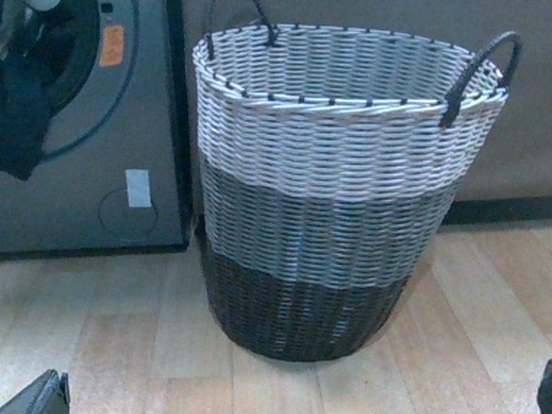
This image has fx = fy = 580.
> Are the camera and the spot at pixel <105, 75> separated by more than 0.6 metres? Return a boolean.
True
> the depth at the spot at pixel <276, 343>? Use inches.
33.9 inches.
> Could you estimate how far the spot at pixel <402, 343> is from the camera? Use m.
0.915 metres.
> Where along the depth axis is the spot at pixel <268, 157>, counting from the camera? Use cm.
70.5 centimetres.
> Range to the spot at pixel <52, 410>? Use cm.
9.0 centimetres.
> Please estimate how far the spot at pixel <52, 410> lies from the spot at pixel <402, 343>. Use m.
0.877 metres.
